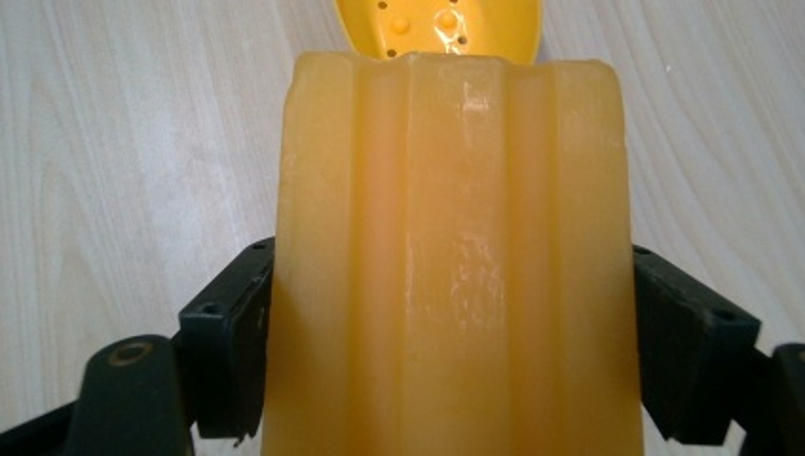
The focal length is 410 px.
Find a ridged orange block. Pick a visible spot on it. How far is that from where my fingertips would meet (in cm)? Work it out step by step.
Where the fingertips would meet: at (434, 251), depth ≈ 11.2 cm
Ridged orange block: at (454, 344), depth ≈ 7.1 cm
Ahead = object depth - fingertip depth = 7.1 - 11.2 = -4.1 cm
Right of the fingertips ≈ 0.0 cm
Down from the fingertips ≈ 1.4 cm
Total distance = √(ahead² + right² + down²) = √((-4.1)² + 0.0² + 1.4²) = 4.3 cm
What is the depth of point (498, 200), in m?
0.08
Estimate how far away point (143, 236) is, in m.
0.18
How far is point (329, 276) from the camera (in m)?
0.07
